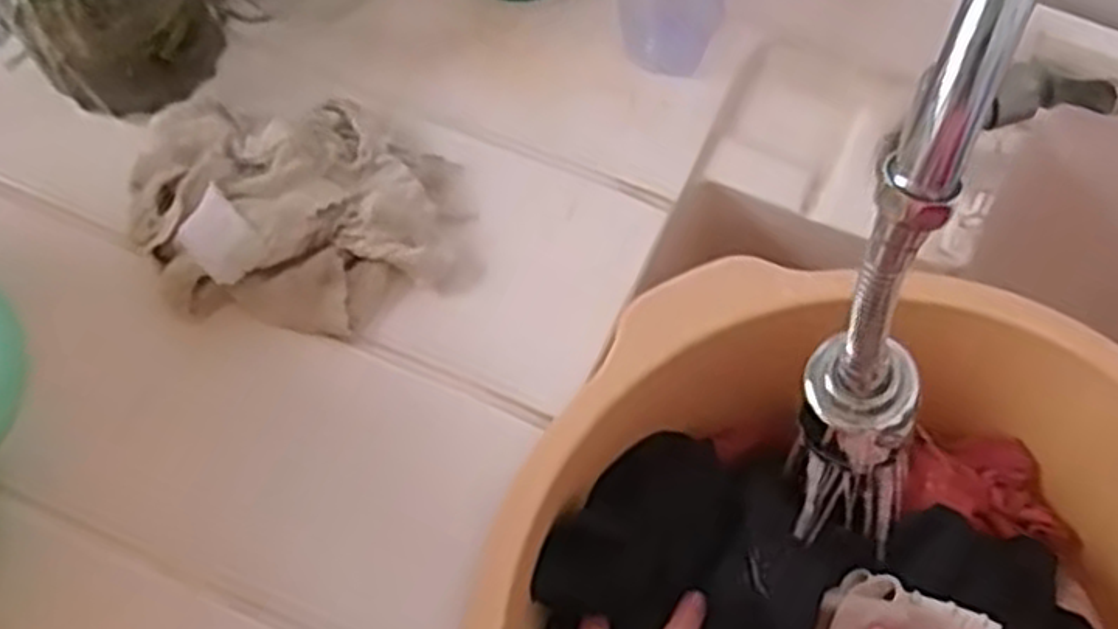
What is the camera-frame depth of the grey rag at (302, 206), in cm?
52.5
